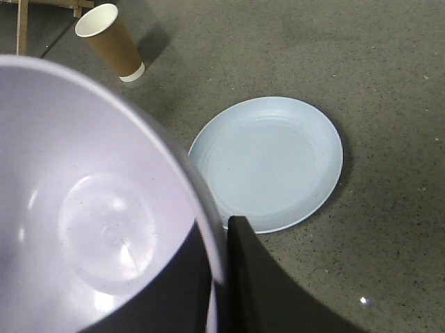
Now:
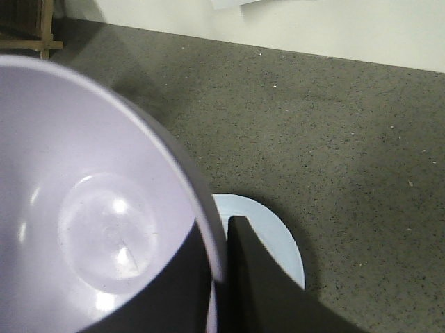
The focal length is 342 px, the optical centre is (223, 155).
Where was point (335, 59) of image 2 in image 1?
out of view
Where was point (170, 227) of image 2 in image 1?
moved
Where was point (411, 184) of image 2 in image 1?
[426, 79]
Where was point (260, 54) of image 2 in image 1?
out of view
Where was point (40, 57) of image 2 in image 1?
[74, 16]
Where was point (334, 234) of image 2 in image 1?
[362, 120]
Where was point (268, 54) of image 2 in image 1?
out of view
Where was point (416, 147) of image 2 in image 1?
[429, 52]
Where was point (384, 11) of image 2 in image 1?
out of view
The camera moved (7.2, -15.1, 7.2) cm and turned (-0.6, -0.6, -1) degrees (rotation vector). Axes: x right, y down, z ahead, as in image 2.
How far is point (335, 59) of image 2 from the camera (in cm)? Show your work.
Same point in image 1: out of view, so can't triangulate
Estimated depth ≈ 58.7 cm
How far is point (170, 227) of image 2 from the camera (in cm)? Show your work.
Same point in image 1: it moved, so can't triangulate
Estimated depth ≈ 14.6 cm
